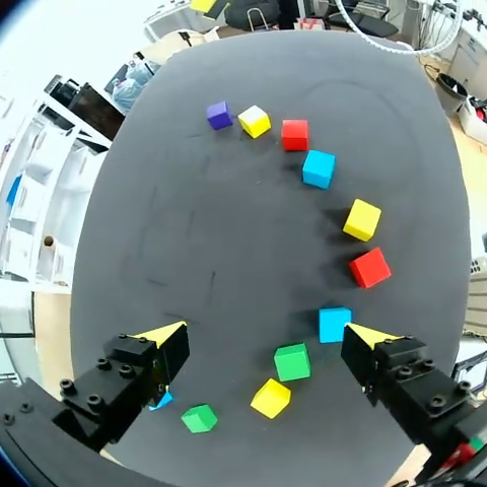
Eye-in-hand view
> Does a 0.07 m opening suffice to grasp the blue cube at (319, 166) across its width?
yes
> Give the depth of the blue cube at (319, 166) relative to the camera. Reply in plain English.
Maybe 0.215 m.
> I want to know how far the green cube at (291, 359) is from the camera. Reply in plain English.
Roughly 0.187 m from the viewpoint.
